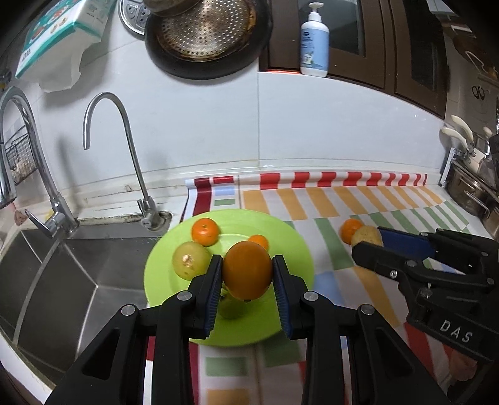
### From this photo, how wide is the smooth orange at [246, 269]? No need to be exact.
around 30 mm

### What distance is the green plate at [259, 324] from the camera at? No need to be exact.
around 173 mm

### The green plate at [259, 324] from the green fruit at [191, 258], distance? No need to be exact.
around 105 mm

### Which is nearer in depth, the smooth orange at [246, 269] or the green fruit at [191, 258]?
the smooth orange

